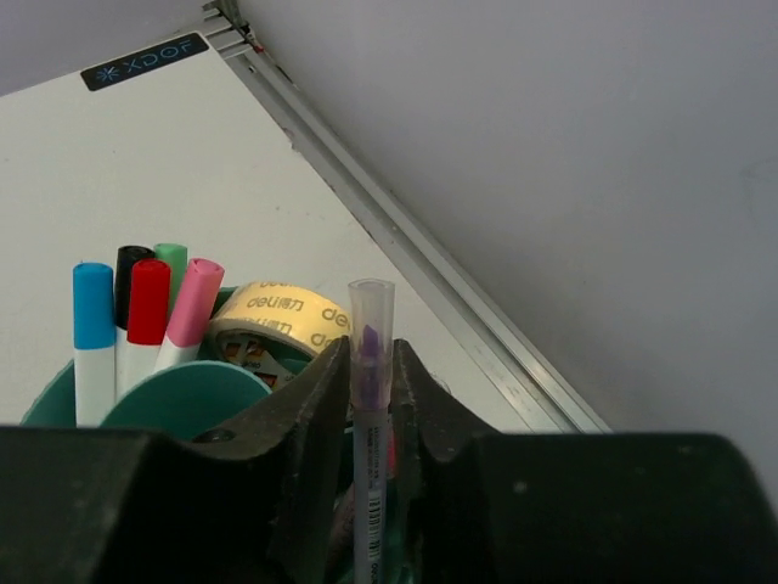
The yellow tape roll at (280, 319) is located 0.03 m from the end effector's fingertips.
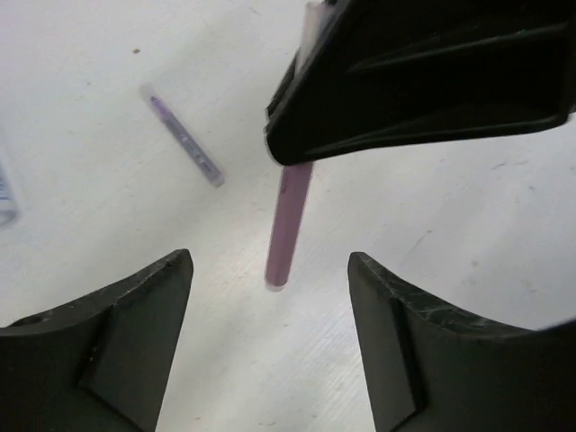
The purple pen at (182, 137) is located 0.21 m from the end effector's fingertips.
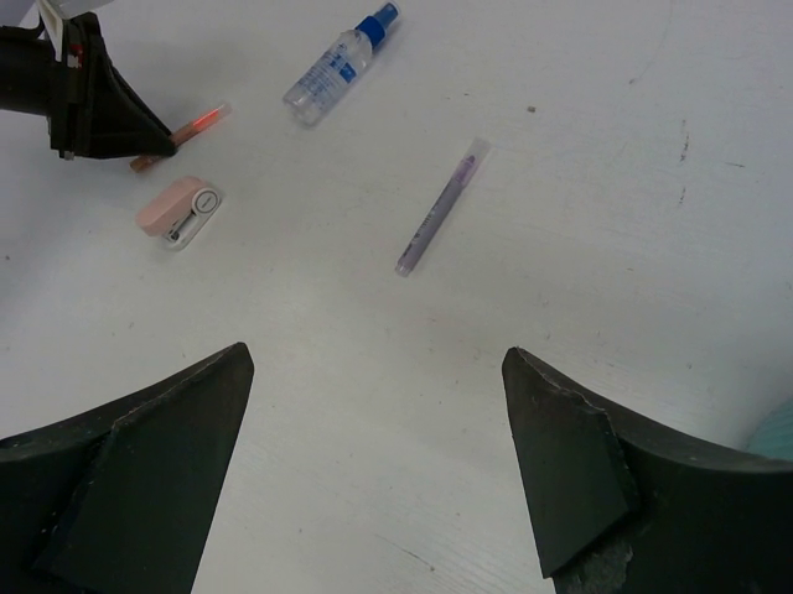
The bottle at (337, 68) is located 0.35 m from the end effector's fingertips.
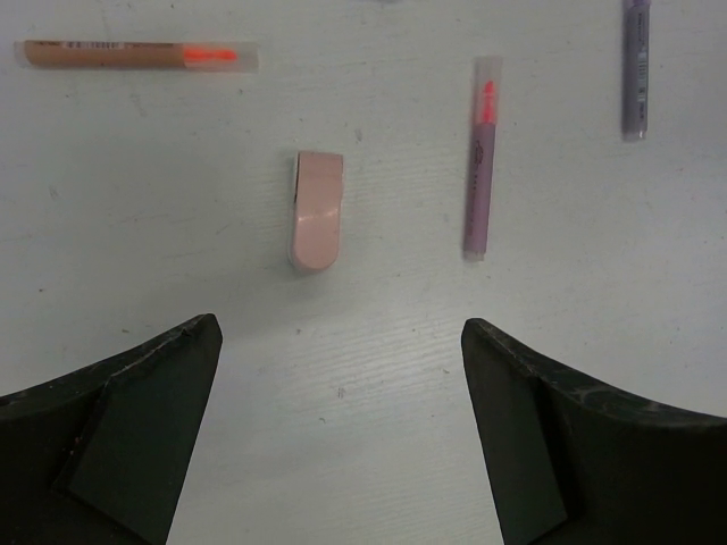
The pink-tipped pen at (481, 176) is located 0.16 m from the end effector's fingertips.
